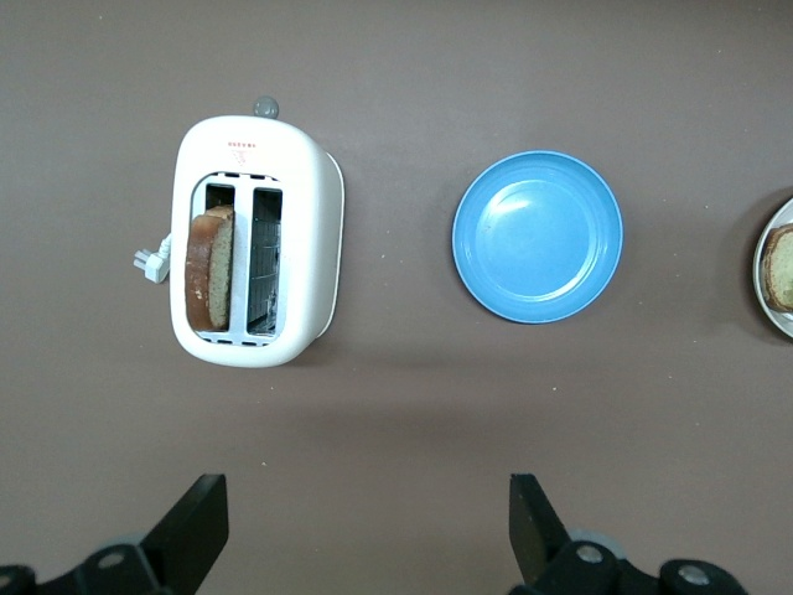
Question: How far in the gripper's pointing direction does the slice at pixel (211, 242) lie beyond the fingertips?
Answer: 0.220 m

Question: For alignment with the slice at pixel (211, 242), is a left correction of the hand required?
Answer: yep

